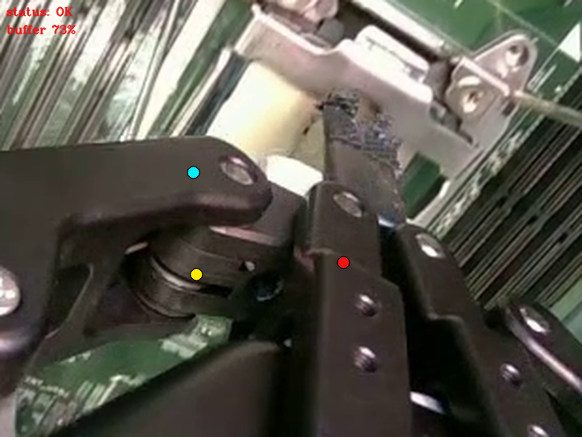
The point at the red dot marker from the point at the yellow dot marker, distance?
2.3 cm

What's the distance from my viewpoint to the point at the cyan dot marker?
10.7 cm

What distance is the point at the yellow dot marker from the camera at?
10.9 cm

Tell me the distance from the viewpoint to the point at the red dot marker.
10.1 cm

